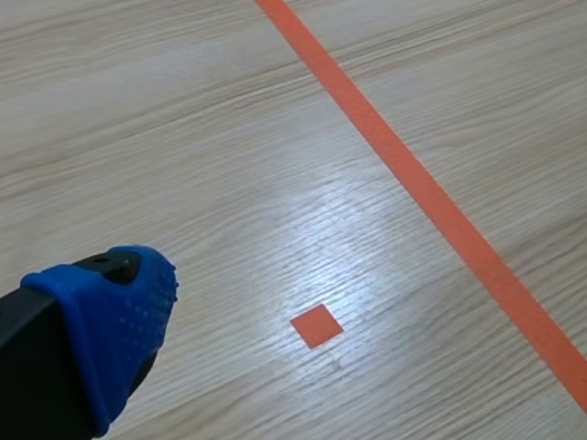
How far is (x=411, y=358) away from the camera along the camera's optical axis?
0.967ft

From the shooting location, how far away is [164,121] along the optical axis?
39.4 cm

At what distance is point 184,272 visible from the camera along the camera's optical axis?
32.8 cm

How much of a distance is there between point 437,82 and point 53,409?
37.4 centimetres

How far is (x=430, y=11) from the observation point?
462 millimetres

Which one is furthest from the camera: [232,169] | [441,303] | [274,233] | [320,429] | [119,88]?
[119,88]

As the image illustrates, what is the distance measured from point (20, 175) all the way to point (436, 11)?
0.31 m

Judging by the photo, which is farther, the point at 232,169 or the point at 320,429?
the point at 232,169

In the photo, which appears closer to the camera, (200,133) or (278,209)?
(278,209)

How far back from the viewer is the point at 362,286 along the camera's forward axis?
32.0cm

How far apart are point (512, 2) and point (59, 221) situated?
1.204 ft

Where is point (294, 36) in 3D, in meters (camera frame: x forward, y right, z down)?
(0.444, 0.001, -0.132)

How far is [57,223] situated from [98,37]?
16.1 cm

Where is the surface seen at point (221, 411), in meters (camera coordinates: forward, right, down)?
(0.283, -0.033, 0.089)

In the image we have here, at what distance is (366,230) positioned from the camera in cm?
34.1

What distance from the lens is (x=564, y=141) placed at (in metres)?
0.38

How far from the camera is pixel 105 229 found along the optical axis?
346mm

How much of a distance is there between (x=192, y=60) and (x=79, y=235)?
0.15 m

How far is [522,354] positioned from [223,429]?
5.96 inches

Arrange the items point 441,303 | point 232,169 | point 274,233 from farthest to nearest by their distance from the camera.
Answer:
point 232,169, point 274,233, point 441,303

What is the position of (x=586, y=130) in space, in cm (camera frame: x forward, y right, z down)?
(38.7, 19.4, -6.0)

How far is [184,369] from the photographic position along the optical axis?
295 millimetres

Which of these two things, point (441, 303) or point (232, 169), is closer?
point (441, 303)
